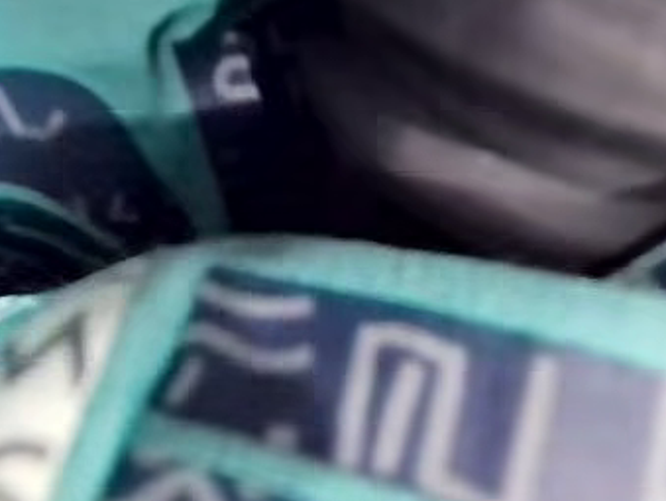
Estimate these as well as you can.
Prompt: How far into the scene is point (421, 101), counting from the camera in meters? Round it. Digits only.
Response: 0.06

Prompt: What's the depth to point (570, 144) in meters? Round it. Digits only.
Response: 0.06

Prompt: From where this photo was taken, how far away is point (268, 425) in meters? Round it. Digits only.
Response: 0.06

